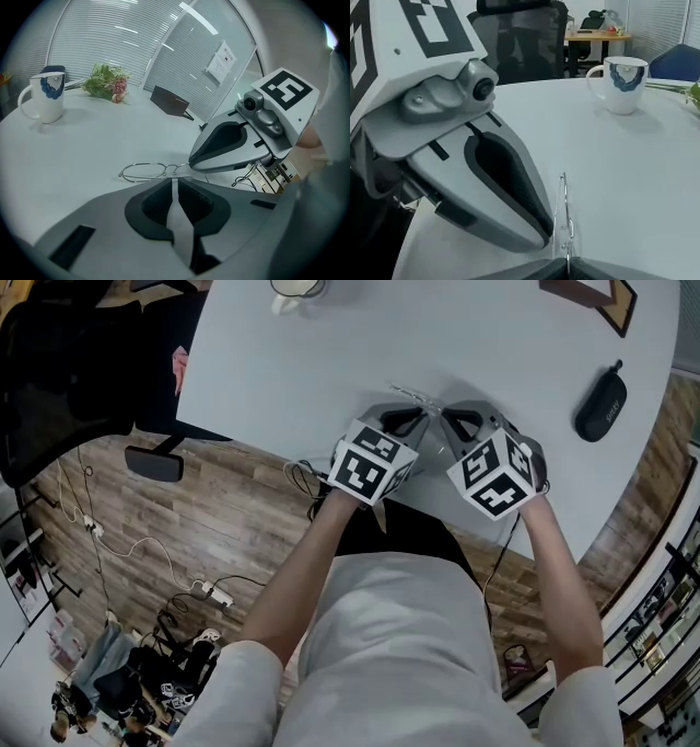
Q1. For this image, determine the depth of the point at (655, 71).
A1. 91.2 centimeters

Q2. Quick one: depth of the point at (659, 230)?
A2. 12.1 centimeters

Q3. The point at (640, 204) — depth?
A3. 15.0 centimeters

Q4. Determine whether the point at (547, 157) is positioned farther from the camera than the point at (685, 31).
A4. no

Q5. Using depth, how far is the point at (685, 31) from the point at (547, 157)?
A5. 129.2 centimeters

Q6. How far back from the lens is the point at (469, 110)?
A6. 12.9 centimeters

